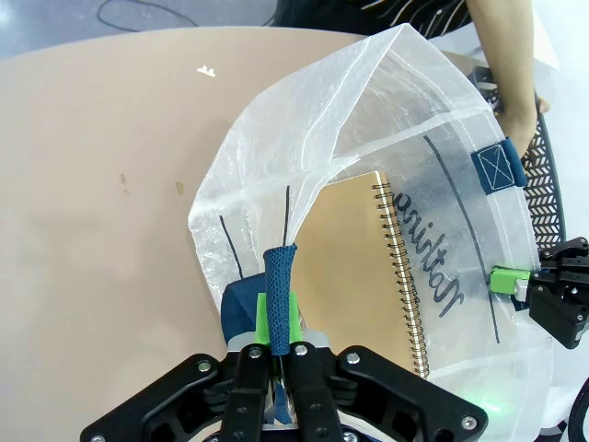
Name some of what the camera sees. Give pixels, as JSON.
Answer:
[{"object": "spiral notebook", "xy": [354, 267]}]

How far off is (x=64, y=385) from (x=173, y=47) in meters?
0.389

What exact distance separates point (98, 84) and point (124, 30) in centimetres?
116.8

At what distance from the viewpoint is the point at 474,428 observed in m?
0.067

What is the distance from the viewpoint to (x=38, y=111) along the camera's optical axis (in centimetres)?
26.7

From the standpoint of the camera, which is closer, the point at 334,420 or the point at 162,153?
the point at 334,420

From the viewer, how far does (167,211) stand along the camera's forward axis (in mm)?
324

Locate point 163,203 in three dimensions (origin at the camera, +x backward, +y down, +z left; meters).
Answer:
(-0.322, -0.025, 0.125)

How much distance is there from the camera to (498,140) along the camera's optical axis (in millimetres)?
225

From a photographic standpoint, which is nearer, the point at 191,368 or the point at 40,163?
the point at 191,368

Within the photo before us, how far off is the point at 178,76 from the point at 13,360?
357 mm

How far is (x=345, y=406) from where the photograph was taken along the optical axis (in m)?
0.104

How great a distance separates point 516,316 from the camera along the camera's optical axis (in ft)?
0.861

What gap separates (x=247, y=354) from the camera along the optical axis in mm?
108

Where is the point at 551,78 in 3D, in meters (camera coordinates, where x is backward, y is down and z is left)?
(-0.909, -0.582, -1.030)

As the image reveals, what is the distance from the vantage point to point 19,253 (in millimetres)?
255

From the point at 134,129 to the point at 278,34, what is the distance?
0.225 meters
